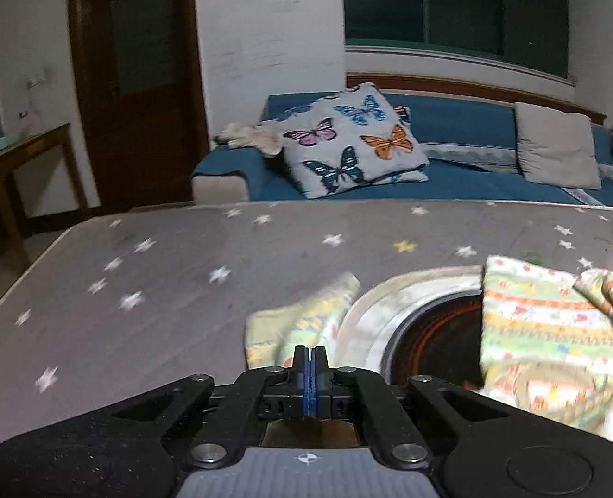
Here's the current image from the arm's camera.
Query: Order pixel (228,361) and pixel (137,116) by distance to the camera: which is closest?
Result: Pixel (228,361).
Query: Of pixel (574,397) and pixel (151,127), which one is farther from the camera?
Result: Pixel (151,127).
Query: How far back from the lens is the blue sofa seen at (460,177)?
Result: 152 centimeters.
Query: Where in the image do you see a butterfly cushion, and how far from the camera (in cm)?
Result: (353,140), 139 centimeters
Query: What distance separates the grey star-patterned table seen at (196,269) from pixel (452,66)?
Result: 240 centimeters.
